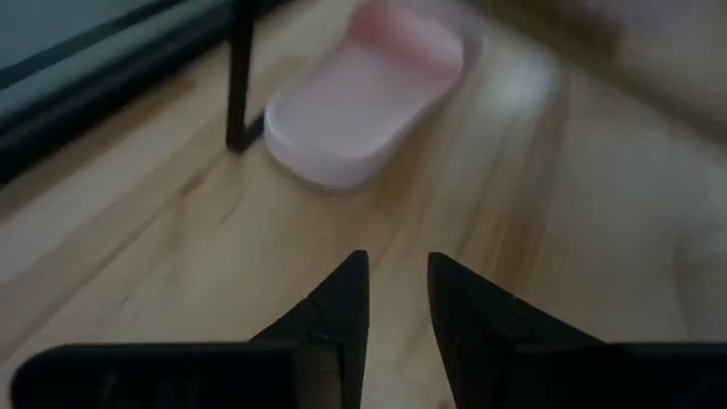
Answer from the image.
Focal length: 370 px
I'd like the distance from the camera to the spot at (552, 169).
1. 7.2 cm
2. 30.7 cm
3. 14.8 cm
2

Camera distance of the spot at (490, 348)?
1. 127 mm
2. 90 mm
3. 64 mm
3

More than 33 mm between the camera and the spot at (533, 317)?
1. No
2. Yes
2

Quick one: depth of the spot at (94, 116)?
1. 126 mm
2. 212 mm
2

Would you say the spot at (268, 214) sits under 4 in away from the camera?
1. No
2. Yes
1

